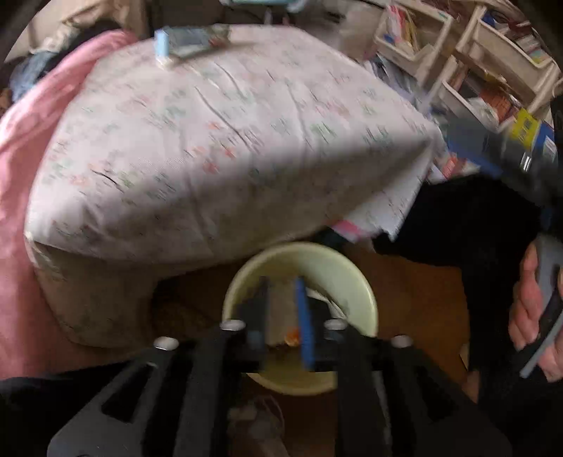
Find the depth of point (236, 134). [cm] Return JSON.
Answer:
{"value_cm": 16.5}
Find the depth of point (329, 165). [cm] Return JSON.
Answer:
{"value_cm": 19.8}
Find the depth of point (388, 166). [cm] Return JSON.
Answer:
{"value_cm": 24.3}
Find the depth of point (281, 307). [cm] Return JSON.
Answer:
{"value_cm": 43.1}
